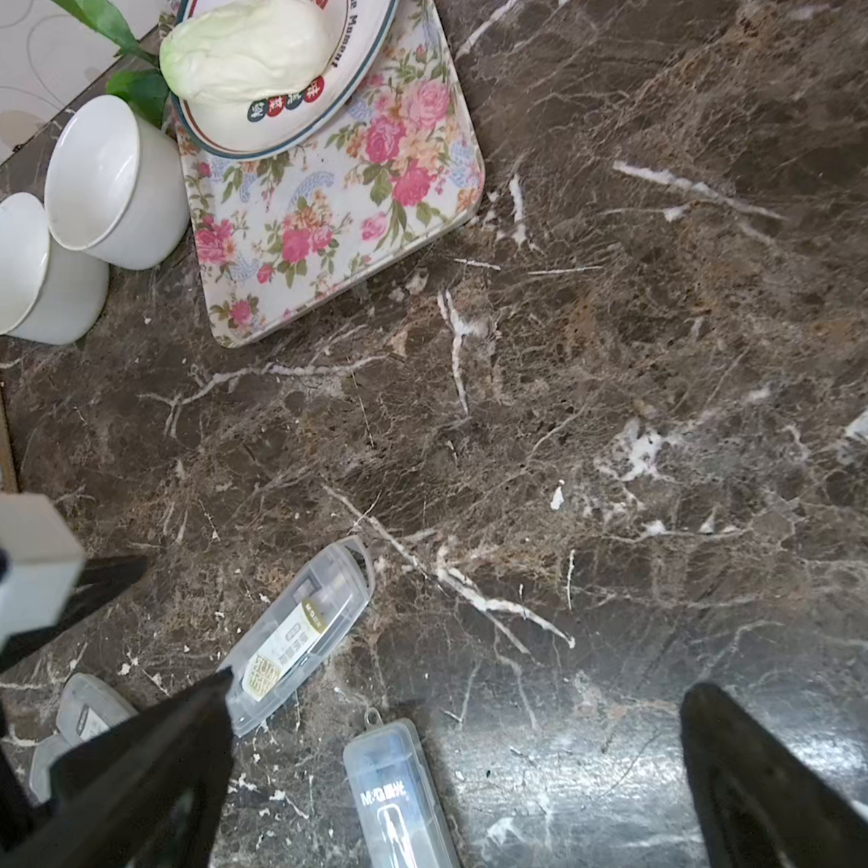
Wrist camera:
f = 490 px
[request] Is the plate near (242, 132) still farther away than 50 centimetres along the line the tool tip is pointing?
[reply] no
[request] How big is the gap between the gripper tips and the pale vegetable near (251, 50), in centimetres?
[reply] 36.7 centimetres
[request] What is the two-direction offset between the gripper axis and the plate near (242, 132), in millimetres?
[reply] left by 155 millimetres, then up by 111 millimetres
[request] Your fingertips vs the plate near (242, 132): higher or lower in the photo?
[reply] lower
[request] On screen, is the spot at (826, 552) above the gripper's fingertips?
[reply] yes
